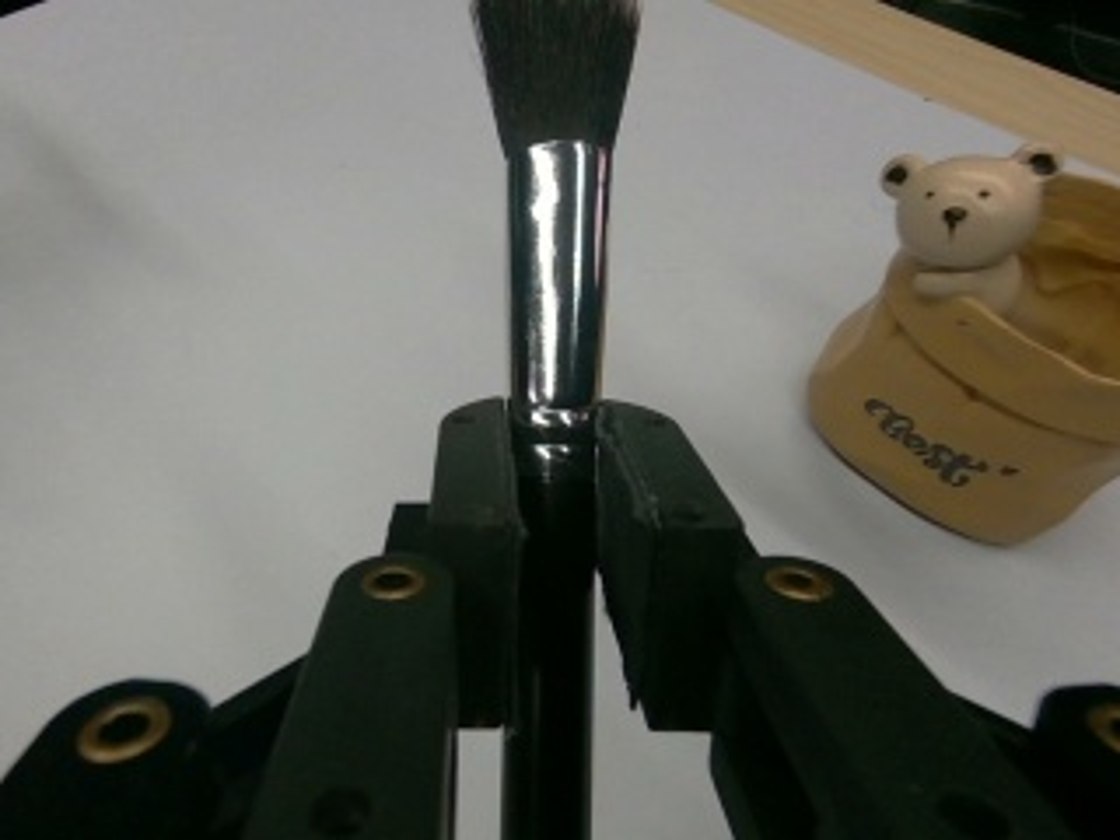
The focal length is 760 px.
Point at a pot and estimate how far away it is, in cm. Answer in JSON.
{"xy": [1037, 397], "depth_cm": 17.2}
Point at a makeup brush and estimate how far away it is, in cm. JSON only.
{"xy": [554, 264], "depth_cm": 8.6}
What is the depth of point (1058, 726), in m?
0.06
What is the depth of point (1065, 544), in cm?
22.1
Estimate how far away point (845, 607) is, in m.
0.07
